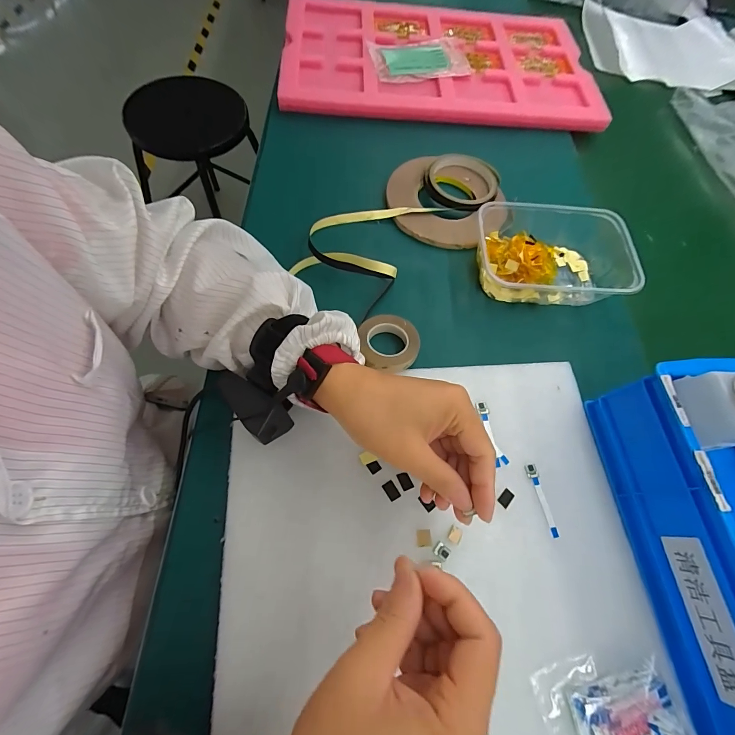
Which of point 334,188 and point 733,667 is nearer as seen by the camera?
point 733,667

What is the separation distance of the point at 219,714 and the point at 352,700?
113mm

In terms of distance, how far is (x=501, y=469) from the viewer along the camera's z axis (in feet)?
1.02

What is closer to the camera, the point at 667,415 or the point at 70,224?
the point at 70,224

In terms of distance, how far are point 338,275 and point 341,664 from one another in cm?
33.9

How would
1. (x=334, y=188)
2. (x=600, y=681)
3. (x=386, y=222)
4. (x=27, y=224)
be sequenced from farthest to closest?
(x=334, y=188)
(x=386, y=222)
(x=600, y=681)
(x=27, y=224)

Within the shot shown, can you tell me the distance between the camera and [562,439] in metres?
0.33

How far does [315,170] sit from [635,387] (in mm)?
496

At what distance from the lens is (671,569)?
0.27 m

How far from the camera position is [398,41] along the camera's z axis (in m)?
0.57

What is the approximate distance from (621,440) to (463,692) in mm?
251

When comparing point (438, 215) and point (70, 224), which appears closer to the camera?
point (70, 224)

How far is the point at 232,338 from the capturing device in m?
0.28

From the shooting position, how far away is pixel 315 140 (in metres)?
0.51

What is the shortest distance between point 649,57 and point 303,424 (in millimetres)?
981

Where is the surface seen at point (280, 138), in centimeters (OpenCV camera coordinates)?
(-12.6, -33.2, 51.1)

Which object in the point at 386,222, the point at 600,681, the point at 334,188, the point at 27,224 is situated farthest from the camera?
the point at 334,188

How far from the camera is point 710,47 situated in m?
0.67

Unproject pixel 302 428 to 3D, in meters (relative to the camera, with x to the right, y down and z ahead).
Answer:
(-0.056, 0.053, 0.306)

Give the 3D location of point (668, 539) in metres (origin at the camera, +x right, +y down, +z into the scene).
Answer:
(0.231, 0.132, 0.271)

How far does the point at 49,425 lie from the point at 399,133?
1.763 ft

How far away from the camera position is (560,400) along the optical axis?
34.7 cm

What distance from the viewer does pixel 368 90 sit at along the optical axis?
1.710 feet
